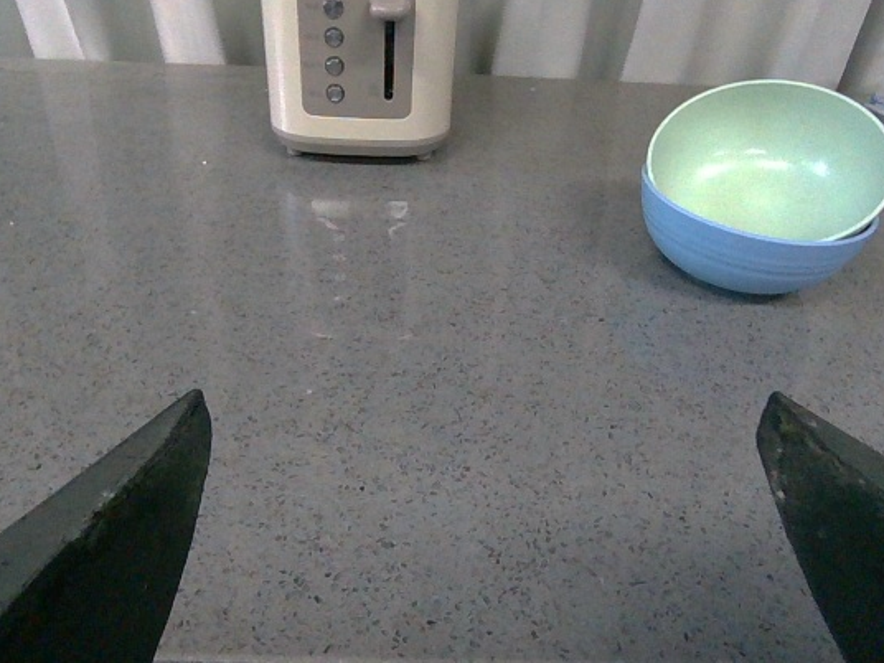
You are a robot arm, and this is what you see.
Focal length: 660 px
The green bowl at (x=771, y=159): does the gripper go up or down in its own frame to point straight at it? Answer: down
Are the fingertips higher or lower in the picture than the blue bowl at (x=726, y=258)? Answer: lower
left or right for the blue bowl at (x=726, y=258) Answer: right
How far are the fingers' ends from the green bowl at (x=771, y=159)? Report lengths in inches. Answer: 16.3 in
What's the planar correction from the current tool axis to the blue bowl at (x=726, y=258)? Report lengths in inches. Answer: right: 6.5 in, down: 4.1 in
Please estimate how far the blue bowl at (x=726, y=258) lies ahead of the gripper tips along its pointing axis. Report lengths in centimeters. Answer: 24.5 cm
